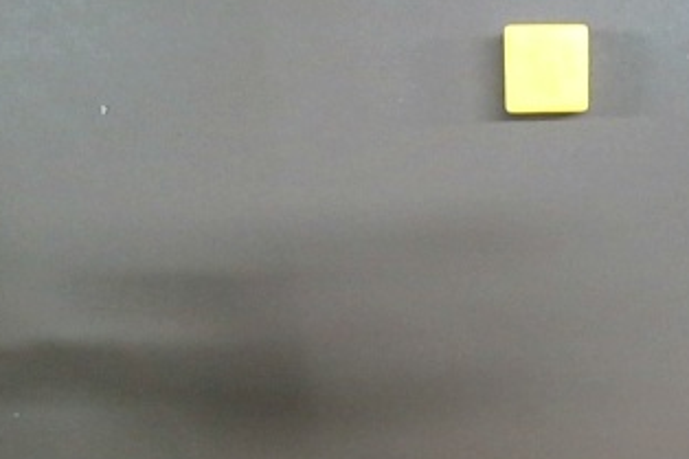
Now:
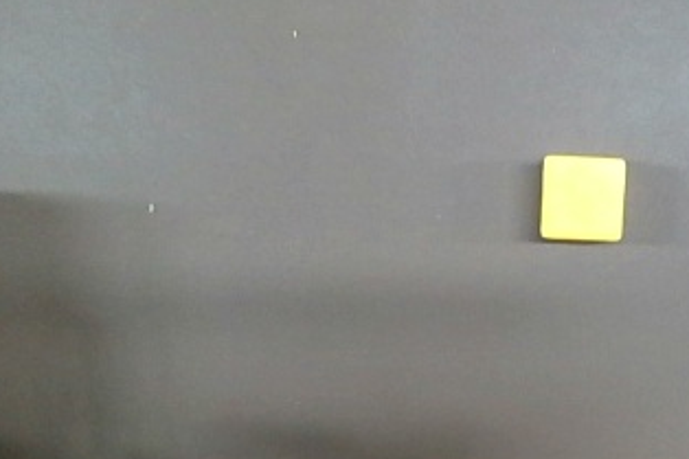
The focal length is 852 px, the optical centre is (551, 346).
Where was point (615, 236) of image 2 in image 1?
[582, 107]
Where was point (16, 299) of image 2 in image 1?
out of view
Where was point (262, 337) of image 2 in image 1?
[231, 236]
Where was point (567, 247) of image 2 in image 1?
[533, 122]
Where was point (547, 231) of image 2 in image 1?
[512, 106]
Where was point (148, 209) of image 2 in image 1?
[100, 111]
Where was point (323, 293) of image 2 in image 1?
[289, 187]
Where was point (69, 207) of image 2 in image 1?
[17, 114]
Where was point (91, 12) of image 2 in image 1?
out of view
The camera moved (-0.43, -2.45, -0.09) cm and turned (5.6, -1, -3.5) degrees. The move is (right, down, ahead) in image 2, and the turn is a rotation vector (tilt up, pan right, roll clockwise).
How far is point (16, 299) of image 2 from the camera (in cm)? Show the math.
Match in image 1: out of view, so can't triangulate
Depth ≈ 59.5 cm
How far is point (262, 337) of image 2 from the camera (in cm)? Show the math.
Match in image 1: (231, 236)
Lens distortion: small
Without the rotation = (231, 236) rotated by (-5.6, 1, 3.5) degrees = (255, 302)
Parallax in y = 302 - 337 = -35 px
Pixels from centre = 302 - 346 = -44 px
Depth = (focal length · move down - pixels from centre · move ahead) / parallax = (852 · (-2.45) - (-44) · (-0.09)) / (-35) = (-2087.4 - 3.96) / (-35) = -2091.36 / (-35) = 59.8 cm
